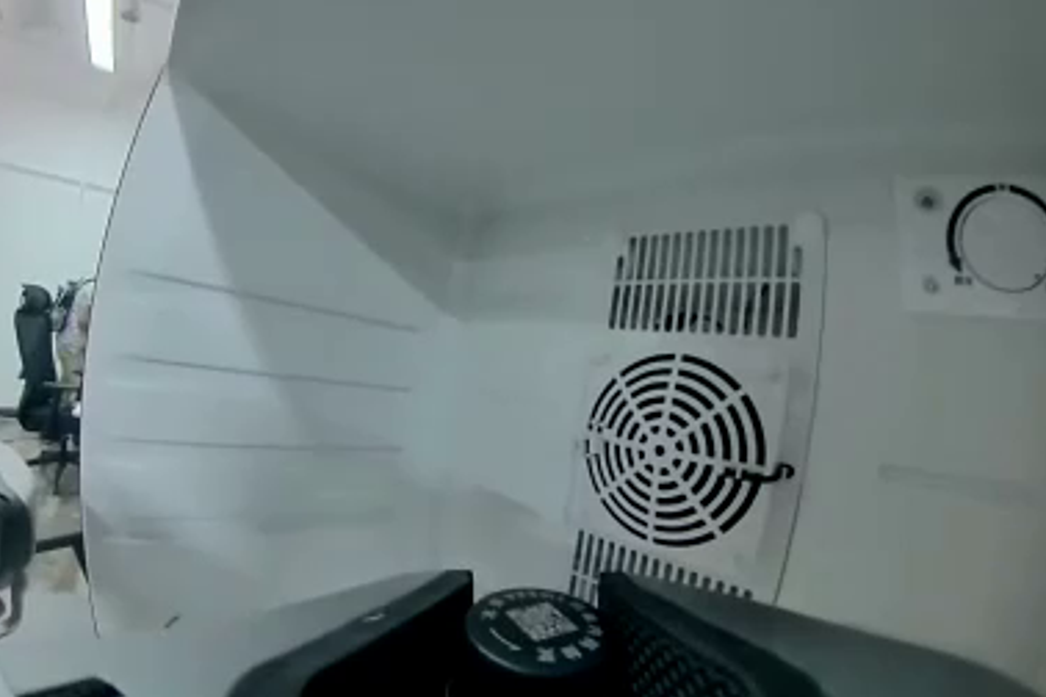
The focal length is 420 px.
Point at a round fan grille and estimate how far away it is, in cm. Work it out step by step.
Pixel: (671, 430)
Endpoints: (676, 355), (676, 546)
Apparent size = 546 - 355 = 191 px
True size ~ 8.3 cm
Distance from the camera = focal length * true size / apparent size = 420 * 8.3 / 191 = 18.3 cm
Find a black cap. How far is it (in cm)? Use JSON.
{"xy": [529, 676], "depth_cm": 7.0}
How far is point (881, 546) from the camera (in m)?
0.122
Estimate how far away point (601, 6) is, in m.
0.103
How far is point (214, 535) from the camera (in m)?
0.183
